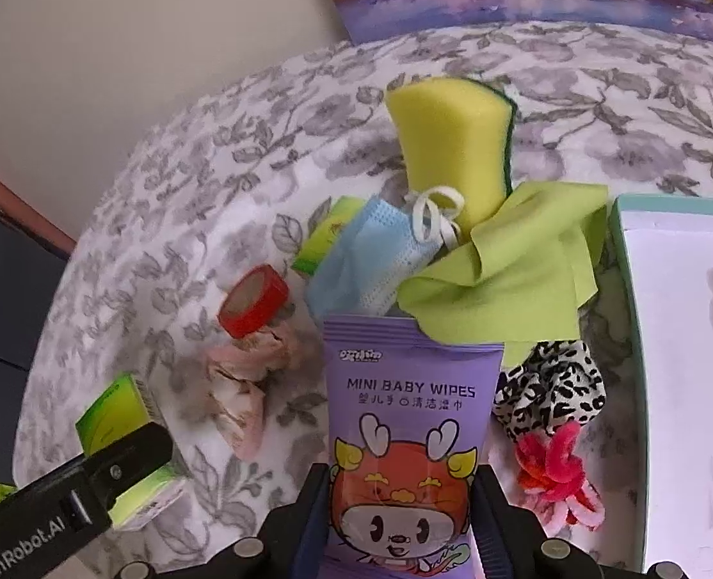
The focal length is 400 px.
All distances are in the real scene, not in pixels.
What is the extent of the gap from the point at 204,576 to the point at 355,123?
1.200ft

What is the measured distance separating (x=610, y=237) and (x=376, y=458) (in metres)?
0.193

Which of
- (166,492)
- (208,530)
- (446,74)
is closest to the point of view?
(166,492)

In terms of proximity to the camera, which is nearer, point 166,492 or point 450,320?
point 450,320

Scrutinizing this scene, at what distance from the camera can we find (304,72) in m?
0.472

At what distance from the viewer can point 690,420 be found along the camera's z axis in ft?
0.432

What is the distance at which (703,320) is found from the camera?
0.150m

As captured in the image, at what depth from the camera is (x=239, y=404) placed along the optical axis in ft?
0.712

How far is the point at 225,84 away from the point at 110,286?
15.53 inches

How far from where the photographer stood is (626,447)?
14.4cm

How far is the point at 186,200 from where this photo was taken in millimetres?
428

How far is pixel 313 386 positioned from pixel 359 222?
0.333 ft

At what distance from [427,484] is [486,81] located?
32.0 cm

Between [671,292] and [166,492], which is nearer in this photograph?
[166,492]

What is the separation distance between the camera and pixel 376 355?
119 millimetres

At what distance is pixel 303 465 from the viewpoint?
0.211 meters

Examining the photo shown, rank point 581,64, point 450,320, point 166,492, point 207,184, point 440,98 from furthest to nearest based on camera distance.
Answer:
point 207,184, point 581,64, point 440,98, point 166,492, point 450,320

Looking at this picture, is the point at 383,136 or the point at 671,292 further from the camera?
the point at 383,136

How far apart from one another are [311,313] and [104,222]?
0.541 metres

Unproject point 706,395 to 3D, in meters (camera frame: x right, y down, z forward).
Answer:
(0.173, 0.043, 0.133)

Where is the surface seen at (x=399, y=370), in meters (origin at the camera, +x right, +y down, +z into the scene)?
(0.013, 0.024, 0.114)

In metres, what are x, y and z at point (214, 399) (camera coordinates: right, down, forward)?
(-0.089, 0.064, 0.224)

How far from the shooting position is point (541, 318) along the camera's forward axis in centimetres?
11.6
